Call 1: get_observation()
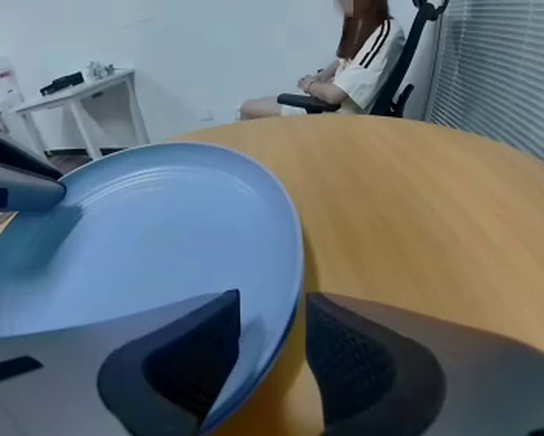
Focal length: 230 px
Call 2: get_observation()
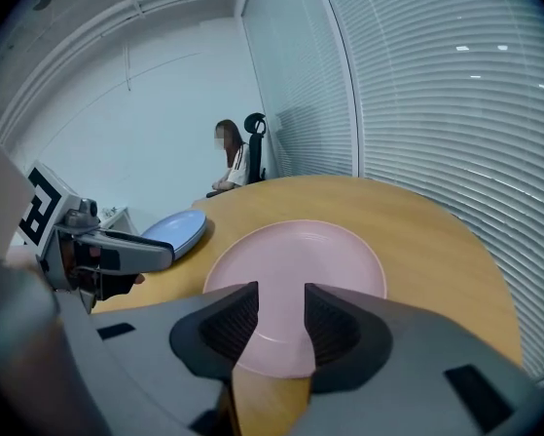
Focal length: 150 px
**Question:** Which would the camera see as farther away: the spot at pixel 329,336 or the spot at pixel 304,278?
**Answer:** the spot at pixel 304,278

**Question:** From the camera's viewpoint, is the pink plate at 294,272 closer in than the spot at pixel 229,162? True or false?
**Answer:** true

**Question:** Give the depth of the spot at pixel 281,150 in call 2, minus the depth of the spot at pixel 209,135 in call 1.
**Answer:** 1.017 m

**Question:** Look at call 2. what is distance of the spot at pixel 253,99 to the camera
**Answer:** 1.270 m

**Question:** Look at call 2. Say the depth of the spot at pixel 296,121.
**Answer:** 0.926 m

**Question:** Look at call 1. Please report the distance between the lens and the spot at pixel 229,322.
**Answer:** 0.098 m

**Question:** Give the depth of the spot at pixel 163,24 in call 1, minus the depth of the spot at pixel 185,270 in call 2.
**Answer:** 0.841 m

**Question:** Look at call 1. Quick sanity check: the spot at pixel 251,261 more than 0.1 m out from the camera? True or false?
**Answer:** true

